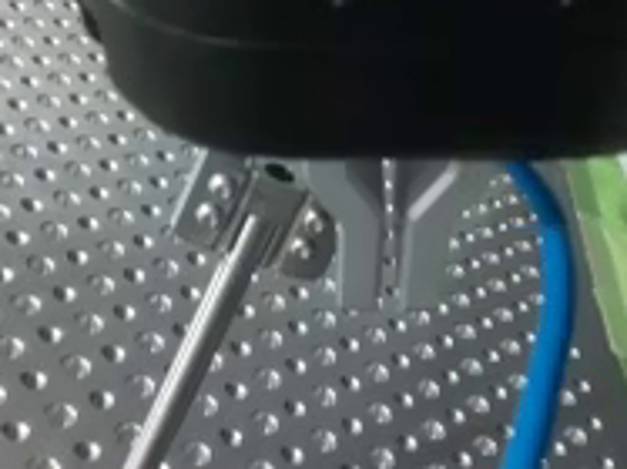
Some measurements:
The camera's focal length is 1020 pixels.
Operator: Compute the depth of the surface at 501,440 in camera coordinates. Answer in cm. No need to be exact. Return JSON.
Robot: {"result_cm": 35}
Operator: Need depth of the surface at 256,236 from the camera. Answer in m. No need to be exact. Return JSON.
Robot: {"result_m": 0.20}
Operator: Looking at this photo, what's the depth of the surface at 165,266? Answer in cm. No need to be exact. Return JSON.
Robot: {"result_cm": 36}
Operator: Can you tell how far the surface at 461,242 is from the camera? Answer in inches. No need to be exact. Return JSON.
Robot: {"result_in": 18}
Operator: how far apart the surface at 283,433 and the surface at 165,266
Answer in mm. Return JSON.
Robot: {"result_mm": 80}
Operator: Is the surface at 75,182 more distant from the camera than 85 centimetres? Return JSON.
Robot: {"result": false}
